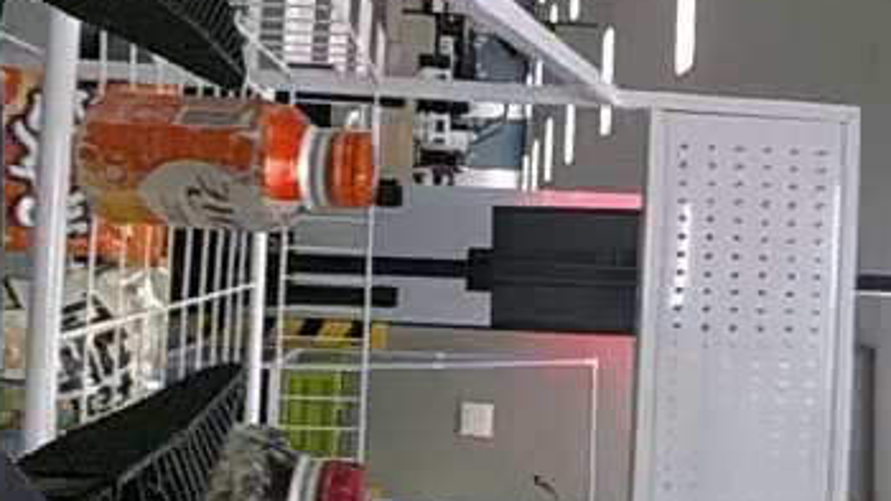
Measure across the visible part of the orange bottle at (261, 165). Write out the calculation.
Physical size ≈ 13.3 cm
Endpoints: (76, 158), (372, 170)
Size in the image = √((372 - 76)² + (170 - 158)²) = 296 px
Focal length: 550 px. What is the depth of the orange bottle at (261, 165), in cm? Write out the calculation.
Distance = focal length · physical size / size in the image = 550 · 13.3 / 296 = 24.7 cm
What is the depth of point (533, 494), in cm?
208.7
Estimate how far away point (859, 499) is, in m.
2.087
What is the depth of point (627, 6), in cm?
584.6
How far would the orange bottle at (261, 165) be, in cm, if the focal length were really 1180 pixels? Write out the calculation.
Distance = focal length · physical size / size in the image = 1180 · 13.3 / 296 = 53.0 cm
